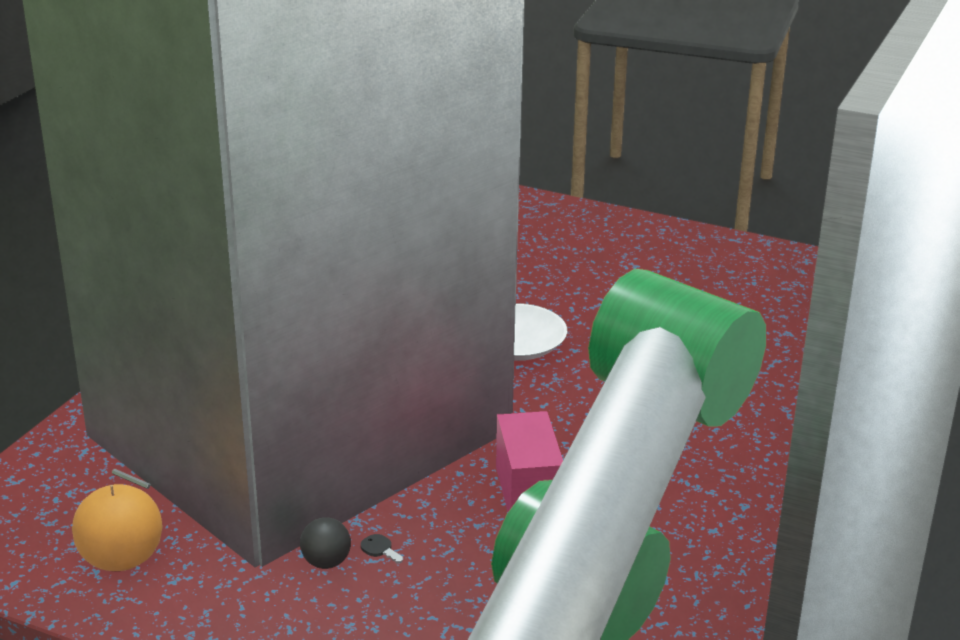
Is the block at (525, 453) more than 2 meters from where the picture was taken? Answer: no
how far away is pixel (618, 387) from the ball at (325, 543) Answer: Around 0.41 meters.
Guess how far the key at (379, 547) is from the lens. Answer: 1.32 meters.
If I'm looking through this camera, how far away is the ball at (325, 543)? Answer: Depth: 1.28 meters.
